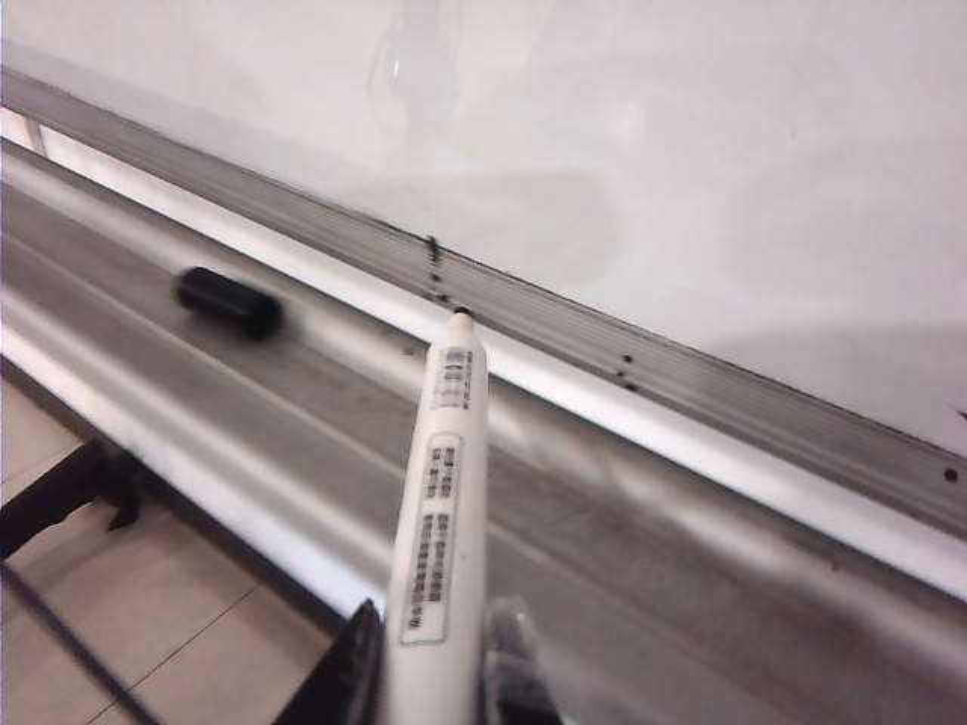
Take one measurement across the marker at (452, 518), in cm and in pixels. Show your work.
True size ~ 1.5 cm
Edge pixels: (399, 516), (485, 520)
Size in pixels = sqrt((485 - 399)**2 + (520 - 516)**2) = 86 px
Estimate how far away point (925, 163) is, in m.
0.118
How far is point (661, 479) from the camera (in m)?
0.174
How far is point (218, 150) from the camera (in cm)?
23.7
